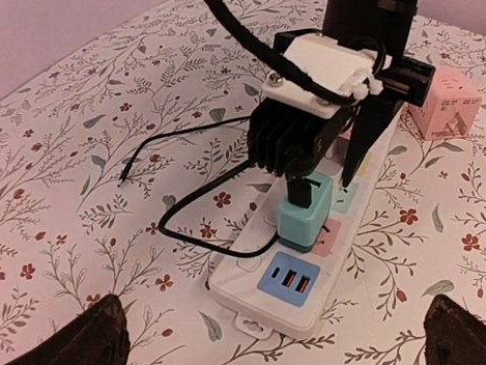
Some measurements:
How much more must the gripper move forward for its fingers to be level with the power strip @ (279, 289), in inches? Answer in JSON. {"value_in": 3.8}
